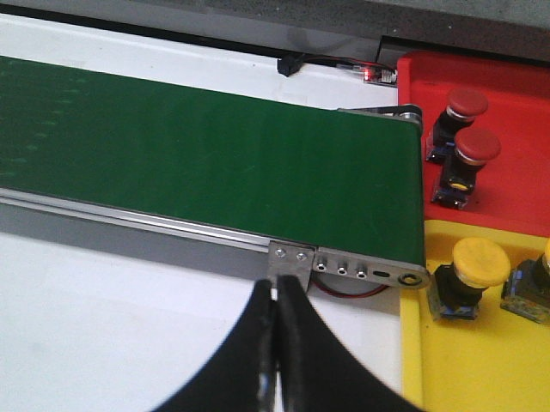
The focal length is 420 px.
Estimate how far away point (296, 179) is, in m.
0.338
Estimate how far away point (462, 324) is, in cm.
33.7
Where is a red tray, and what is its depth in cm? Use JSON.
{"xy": [510, 197], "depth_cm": 42.3}
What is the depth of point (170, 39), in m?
0.572
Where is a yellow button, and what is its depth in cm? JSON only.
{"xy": [482, 262], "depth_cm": 28.6}
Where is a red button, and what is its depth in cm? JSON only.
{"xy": [468, 102], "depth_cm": 39.4}
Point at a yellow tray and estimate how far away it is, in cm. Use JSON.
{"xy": [485, 364], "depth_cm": 31.8}
